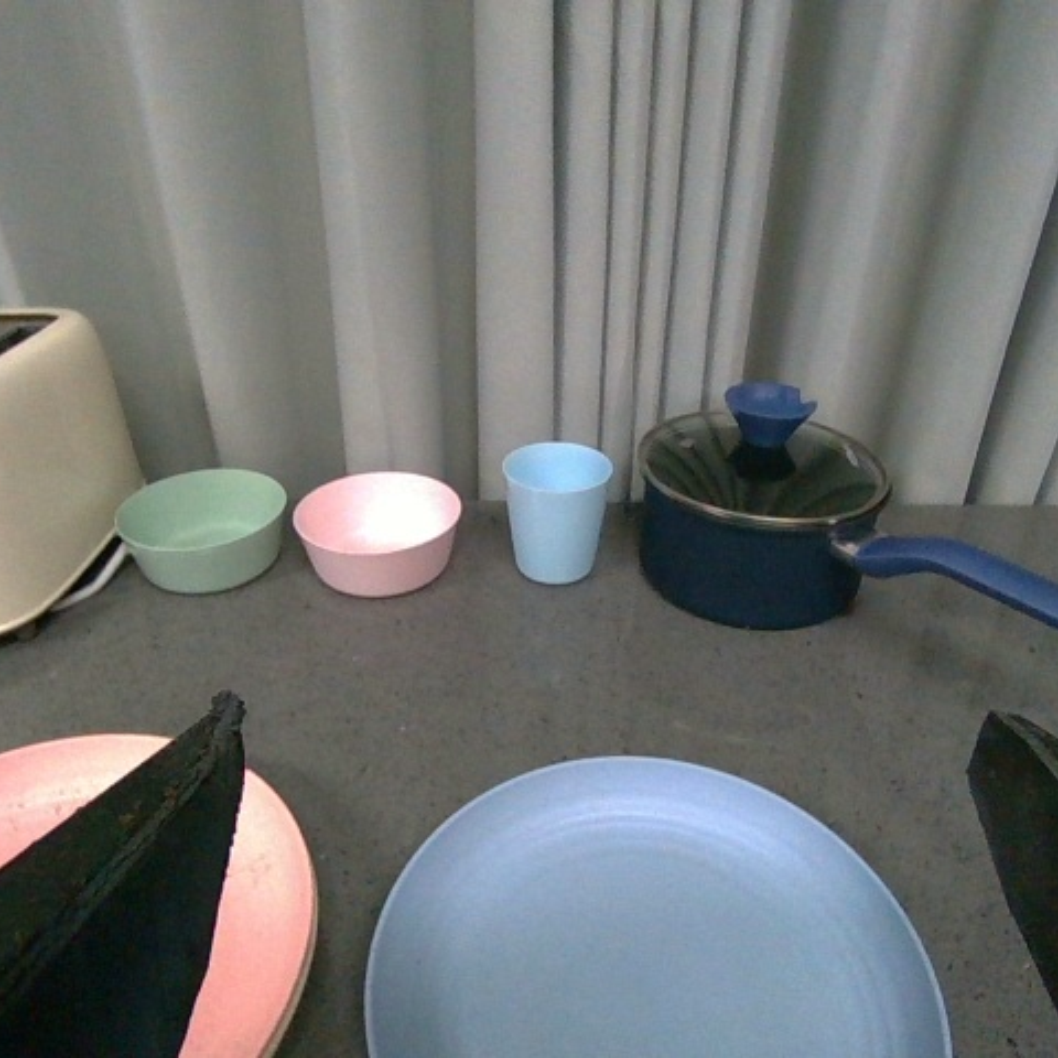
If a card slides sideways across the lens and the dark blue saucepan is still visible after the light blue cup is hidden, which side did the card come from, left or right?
Left.

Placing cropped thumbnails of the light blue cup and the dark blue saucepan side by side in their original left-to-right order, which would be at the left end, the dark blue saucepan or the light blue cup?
The light blue cup.

